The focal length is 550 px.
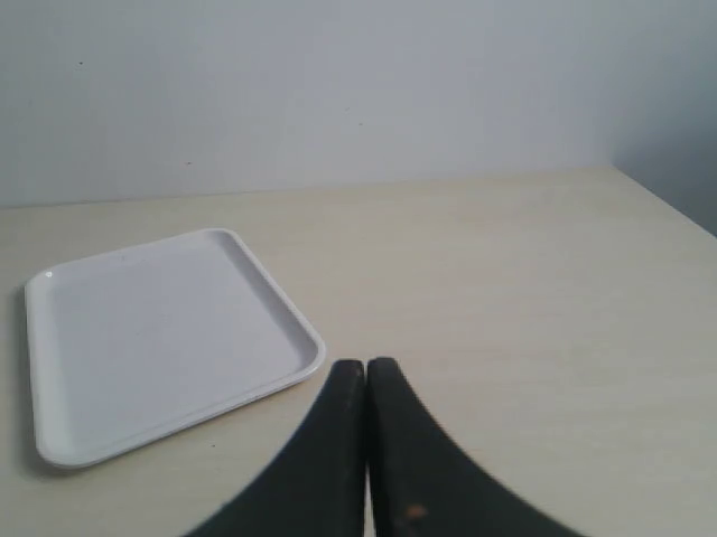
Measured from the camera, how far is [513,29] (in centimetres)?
62.9

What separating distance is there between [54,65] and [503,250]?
1.679ft

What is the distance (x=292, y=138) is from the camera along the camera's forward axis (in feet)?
2.197

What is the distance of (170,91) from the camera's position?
62.3 centimetres

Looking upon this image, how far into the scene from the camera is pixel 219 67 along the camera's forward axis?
615 mm

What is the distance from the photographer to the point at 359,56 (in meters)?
0.626

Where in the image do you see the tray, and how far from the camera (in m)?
(157, 336), 0.450 m

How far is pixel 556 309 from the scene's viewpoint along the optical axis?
475mm

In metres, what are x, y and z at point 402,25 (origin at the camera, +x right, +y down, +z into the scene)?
(0.051, -0.246, 0.613)

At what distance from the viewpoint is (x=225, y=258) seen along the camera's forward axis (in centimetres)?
55.5

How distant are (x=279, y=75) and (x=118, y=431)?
0.416 meters

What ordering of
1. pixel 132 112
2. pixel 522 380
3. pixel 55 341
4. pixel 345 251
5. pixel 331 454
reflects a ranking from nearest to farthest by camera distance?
pixel 331 454
pixel 522 380
pixel 55 341
pixel 345 251
pixel 132 112

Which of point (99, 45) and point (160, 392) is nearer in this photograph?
point (160, 392)

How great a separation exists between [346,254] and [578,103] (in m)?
0.364

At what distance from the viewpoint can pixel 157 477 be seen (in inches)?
13.17

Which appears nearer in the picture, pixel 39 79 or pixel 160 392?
pixel 160 392

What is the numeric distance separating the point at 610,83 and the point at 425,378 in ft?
1.575

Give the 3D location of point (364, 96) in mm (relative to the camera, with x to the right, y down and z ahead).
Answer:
(9, -178, 653)
